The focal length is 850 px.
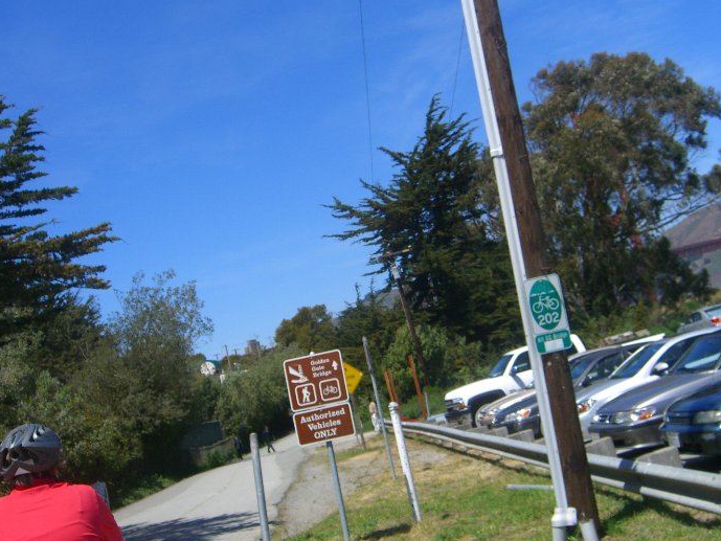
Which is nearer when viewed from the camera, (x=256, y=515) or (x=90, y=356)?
(x=256, y=515)

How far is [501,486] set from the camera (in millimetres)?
11329

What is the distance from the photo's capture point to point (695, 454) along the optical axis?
29.0ft

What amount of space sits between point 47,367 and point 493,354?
23.7 meters

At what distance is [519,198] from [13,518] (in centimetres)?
513

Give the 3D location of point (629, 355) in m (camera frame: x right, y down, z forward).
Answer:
(5.64, 1.78, 17.71)

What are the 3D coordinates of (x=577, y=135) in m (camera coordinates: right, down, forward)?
(12.22, -7.62, 47.73)

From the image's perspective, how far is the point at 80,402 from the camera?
35.9 metres

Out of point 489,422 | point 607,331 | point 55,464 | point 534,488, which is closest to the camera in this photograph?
point 55,464

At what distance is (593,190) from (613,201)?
7.22 ft

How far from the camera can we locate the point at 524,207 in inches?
295

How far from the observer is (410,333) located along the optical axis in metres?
41.1

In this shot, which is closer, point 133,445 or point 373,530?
point 373,530

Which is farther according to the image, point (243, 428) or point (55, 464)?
point (243, 428)

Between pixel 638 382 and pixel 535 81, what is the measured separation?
42646 millimetres

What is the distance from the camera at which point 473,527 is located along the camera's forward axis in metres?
8.99

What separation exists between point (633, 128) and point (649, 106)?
2007 mm

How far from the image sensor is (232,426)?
5658 centimetres

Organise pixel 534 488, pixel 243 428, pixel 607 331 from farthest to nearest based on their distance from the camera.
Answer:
pixel 243 428 → pixel 607 331 → pixel 534 488

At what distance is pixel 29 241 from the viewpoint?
1607cm

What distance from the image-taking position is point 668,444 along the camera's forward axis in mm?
9573

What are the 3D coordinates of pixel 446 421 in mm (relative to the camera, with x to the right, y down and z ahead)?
(2455, 4309, 24271)

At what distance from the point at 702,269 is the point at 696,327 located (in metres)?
16.9
